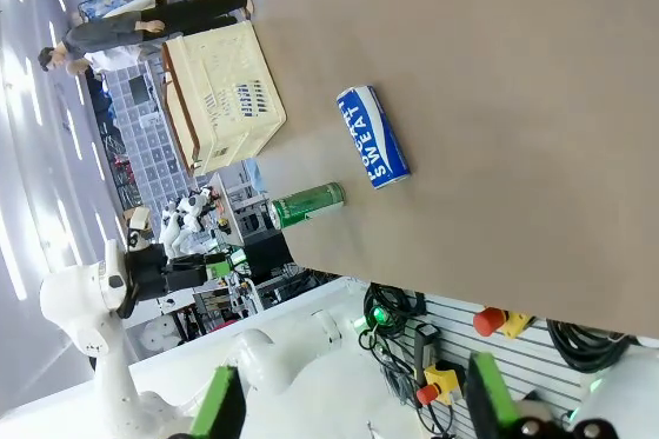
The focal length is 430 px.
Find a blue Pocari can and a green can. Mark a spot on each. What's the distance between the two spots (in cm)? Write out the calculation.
Blue Pocari can: pixel (371, 128), depth ≈ 50.9 cm
Green can: pixel (305, 205), depth ≈ 71.8 cm
Difference across the image ≈ 12.1 cm
Depth difference = 71.8 − 50.9 = 20.9 cm
Total distance = √(difference across the image² + depth difference²) = √(12.1² + 20.9²) = 24.1 cm
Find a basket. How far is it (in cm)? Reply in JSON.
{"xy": [224, 108], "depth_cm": 79.4}
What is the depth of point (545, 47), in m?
0.284
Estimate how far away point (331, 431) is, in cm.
183.1
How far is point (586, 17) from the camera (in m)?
0.238
